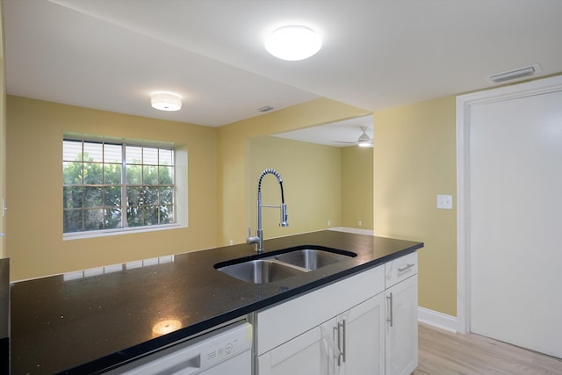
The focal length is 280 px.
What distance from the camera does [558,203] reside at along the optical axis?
2.19m

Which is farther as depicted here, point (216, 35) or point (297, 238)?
point (297, 238)

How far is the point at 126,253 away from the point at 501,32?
4.73 metres

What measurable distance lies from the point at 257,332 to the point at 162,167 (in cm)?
445

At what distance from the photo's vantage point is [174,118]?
14.7ft

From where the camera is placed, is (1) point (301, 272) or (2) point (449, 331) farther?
(2) point (449, 331)

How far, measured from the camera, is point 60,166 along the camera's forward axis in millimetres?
3674

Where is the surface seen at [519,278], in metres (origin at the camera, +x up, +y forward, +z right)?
(-0.76, 2.36, 1.98)

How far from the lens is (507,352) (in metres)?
2.28

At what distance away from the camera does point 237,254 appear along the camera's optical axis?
171 centimetres

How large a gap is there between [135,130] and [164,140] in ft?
1.45

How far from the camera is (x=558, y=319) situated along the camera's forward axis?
2.20 metres

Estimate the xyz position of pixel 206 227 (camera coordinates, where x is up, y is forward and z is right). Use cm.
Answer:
(-70, 506, -132)

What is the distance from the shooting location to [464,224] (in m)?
2.61

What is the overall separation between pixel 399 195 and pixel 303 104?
1.69 metres

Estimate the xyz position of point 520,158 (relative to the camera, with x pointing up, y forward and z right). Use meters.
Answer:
(0.24, 2.35, 1.98)

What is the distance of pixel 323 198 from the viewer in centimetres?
764

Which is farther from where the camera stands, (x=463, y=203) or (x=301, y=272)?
(x=463, y=203)

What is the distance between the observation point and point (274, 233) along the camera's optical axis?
254 inches

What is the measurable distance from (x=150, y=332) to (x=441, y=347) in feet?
8.13

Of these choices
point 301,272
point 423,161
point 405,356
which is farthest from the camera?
point 423,161

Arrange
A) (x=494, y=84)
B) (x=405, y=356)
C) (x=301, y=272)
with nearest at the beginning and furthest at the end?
1. (x=301, y=272)
2. (x=405, y=356)
3. (x=494, y=84)

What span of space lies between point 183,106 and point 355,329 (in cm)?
345
